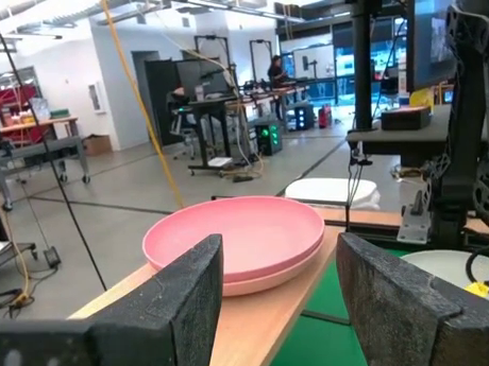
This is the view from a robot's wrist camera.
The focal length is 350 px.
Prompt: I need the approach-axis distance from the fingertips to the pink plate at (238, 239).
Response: 0.276 metres

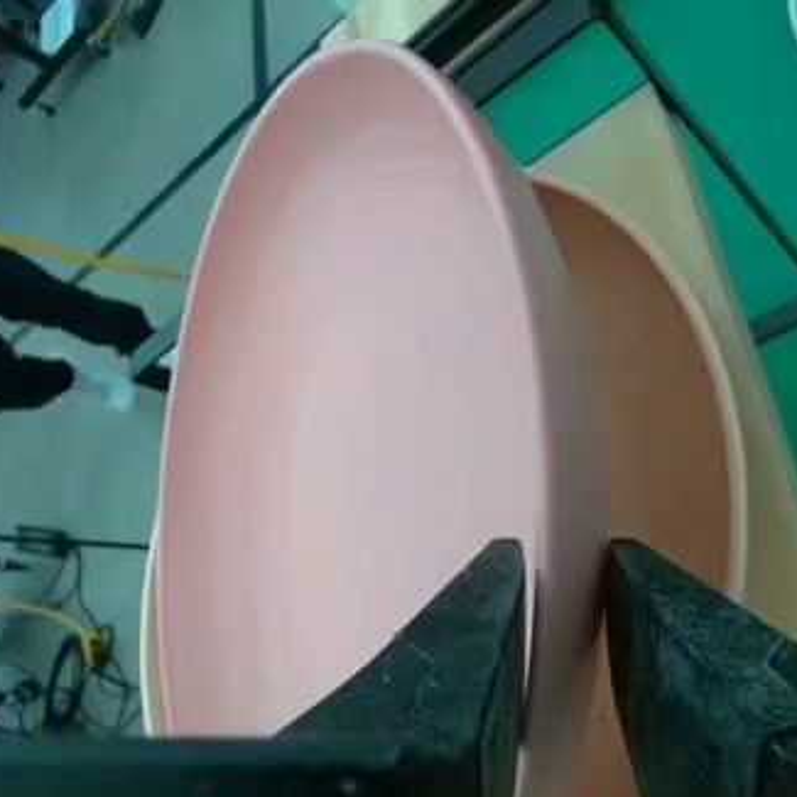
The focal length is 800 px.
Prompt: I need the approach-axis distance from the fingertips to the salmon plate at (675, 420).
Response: 0.058 metres

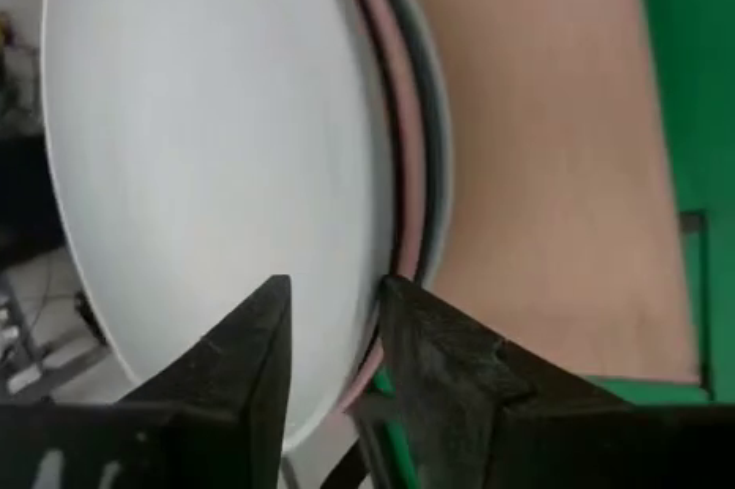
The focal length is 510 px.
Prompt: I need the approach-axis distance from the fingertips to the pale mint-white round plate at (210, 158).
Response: 0.094 metres

